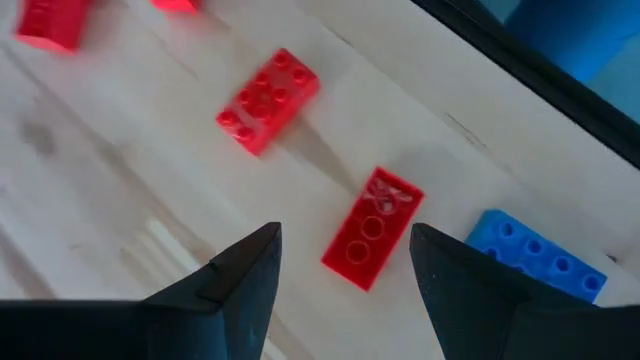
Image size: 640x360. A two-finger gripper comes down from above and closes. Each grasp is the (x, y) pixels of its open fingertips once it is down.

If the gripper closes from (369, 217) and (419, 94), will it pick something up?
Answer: No

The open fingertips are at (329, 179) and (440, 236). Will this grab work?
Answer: Yes

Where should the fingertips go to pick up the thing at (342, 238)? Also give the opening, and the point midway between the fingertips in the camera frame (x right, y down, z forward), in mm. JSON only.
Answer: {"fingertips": [[334, 204], [410, 250]], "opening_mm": 53, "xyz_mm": [30, 27, 198]}

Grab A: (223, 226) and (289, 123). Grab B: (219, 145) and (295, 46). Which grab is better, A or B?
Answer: B

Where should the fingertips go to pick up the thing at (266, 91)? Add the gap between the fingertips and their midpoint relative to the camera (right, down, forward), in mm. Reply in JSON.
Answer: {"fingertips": [[244, 82], [300, 131]], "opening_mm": 53, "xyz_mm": [-34, -51, 216]}

